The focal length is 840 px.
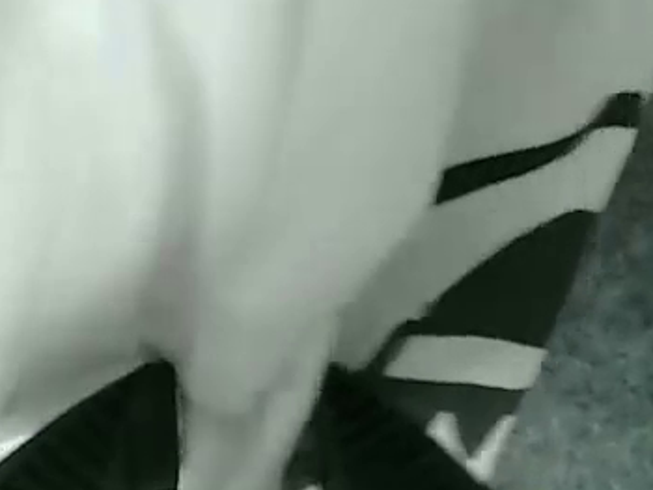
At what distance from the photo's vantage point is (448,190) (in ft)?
0.363

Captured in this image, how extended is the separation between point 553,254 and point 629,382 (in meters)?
0.068

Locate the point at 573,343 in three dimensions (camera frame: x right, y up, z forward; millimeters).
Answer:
(47, -19, 171)

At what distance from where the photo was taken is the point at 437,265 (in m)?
0.113

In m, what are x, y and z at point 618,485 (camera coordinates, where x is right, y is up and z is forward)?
(0.058, -0.048, 0.178)

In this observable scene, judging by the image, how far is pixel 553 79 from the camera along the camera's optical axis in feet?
0.352

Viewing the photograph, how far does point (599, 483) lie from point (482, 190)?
3.66 inches

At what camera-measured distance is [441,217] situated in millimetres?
111

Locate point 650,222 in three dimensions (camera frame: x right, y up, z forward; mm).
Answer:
(60, 4, 166)

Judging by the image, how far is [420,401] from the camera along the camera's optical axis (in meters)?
0.119

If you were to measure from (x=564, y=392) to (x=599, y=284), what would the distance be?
0.074ft

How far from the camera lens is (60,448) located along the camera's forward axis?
0.342 ft

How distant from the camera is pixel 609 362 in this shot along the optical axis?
6.76 inches

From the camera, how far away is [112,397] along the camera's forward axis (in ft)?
0.392

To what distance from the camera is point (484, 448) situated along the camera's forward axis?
123mm
